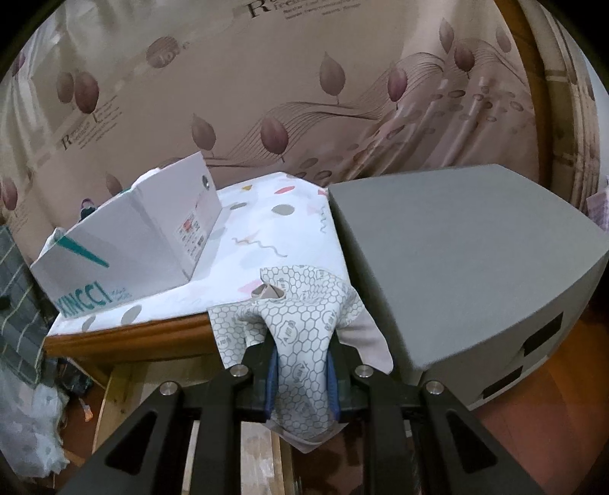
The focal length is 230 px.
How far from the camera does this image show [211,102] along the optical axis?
36.7 centimetres

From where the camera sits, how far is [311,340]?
9.9 cm

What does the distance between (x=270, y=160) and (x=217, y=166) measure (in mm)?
122

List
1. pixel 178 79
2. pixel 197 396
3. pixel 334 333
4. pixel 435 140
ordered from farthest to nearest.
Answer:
pixel 435 140 > pixel 178 79 > pixel 334 333 > pixel 197 396

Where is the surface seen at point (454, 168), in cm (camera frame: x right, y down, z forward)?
(33.9, -20.8, 40.4)

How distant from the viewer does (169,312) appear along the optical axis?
0.188 metres

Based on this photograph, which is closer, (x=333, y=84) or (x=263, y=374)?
(x=263, y=374)

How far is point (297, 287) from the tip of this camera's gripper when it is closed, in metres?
0.024

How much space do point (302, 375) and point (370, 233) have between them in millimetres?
216

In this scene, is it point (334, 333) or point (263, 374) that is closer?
point (263, 374)

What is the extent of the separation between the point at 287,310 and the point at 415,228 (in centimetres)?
21.8

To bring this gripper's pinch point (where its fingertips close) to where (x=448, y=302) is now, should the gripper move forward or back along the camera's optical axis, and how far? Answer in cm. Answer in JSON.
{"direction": "forward", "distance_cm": 3.3}

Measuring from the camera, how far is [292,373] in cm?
9.5

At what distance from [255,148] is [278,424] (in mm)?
489

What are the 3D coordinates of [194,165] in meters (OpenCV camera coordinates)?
(-0.157, -0.145, 0.300)

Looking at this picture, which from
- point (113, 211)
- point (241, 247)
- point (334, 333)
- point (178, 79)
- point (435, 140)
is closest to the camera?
point (334, 333)

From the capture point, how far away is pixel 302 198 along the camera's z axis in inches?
13.74

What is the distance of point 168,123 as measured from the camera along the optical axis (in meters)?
0.380

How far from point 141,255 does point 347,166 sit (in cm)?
43.8

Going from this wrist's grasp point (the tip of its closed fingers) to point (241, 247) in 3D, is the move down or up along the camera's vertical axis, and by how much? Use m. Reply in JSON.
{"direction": "up", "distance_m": 0.054}

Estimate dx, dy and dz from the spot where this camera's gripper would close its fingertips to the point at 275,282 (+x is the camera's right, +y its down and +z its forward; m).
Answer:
(-0.016, -0.025, 0.015)

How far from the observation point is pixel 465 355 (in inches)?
5.14

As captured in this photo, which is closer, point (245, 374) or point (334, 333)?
point (245, 374)

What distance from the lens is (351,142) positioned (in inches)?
17.49

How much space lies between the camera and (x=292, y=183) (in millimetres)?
403

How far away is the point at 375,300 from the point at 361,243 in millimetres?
80

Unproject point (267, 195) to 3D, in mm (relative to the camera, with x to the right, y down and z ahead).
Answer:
(-56, -115, 385)
